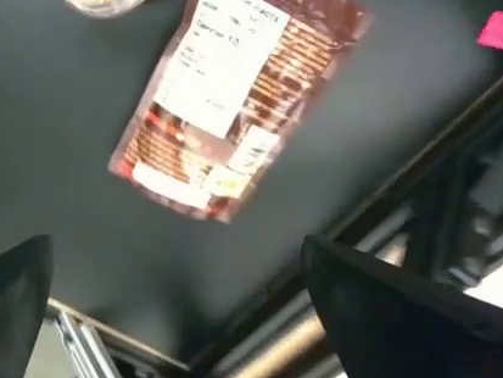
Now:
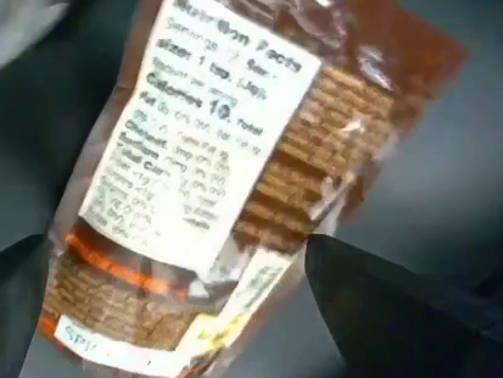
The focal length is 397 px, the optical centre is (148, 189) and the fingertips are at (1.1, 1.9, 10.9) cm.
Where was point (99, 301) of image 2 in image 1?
[159, 150]
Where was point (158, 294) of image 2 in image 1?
[194, 148]
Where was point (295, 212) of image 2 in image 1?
[275, 104]
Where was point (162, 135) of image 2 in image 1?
[202, 54]
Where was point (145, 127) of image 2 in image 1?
[193, 48]
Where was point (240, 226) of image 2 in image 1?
[244, 110]
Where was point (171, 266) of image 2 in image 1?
[202, 131]
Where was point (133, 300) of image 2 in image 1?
[179, 150]
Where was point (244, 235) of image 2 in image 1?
[245, 116]
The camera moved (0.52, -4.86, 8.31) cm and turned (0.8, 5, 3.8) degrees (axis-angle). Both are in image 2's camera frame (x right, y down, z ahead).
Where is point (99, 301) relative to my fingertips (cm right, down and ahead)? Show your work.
Match in image 1: (159, 150)
Lens distortion: small
With the camera's turn undone = (159, 150) rotated by (-0.8, -5, -3.8) degrees = (122, 156)
Shift in y = 156 - 301 = -145 px
Pixels from centre = 156 - 189 = -33 px
Depth = (focal length · move down - pixels from centre · move ahead) / shift = (397 · (-4.86) - (-33) · 8.31) / (-145) = (-1929.42 - (-274.23)) / (-145) = -1655.19 / (-145) = 11.4 cm
Right of the camera = (x - centre x) · depth / focal length = (99 - 148) · 11.4 / 397 = -1.4 cm
Down from the camera = (y - centre y) · depth / focal length = (301 - 189) · 11.4 / 397 = 3.2 cm
Offset = (right, down, depth) - fingertips = (-1.4, 3.2, 11.4) - (1.1, 1.9, 10.9) = (-2.5, 1.3, 0.5) cm
Between the fingers? maybe
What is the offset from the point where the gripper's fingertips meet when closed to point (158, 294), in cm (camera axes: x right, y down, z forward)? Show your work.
Match in image 1: (194, 148)
Lens distortion: small
With the camera's turn undone = (194, 148) rotated by (-0.8, -5, -3.8) degrees = (157, 152)
Shift in y = 152 - 294 = -142 px
Pixels from centre = 152 - 189 = -37 px
Depth = (focal length · move down - pixels from centre · move ahead) / shift = (397 · (-4.86) - (-37) · 8.31) / (-142) = (-1929.42 - (-307.47)) / (-142) = -1621.95 / (-142) = 11.4 cm
Right of the camera = (x - centre x) · depth / focal length = (158 - 148) · 11.4 / 397 = 0.3 cm
Down from the camera = (y - centre y) · depth / focal length = (294 - 189) · 11.4 / 397 = 3.0 cm
Offset = (right, down, depth) - fingertips = (0.3, 3.0, 11.4) - (1.1, 1.9, 10.9) = (-0.8, 1.1, 0.5) cm
Between the fingers? maybe
